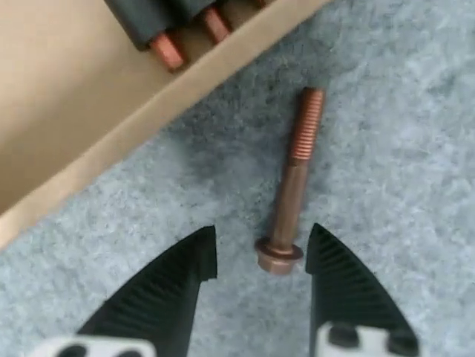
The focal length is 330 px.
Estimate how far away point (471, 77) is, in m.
0.131
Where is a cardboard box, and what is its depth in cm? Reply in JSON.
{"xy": [84, 97], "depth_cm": 13.1}
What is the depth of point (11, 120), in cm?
13.3
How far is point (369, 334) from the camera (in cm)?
8.1
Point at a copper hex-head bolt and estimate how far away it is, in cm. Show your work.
Pixel: (277, 252)
Endpoints: (275, 274), (297, 120)
Span in pixels = √((297 − 275)² + (274 − 120)²) = 156 px
Physical span ≈ 6.2 cm
Distance from the camera = focal length × physical span / span in pixels = 330 × 6.2 / 156 = 13.1 cm
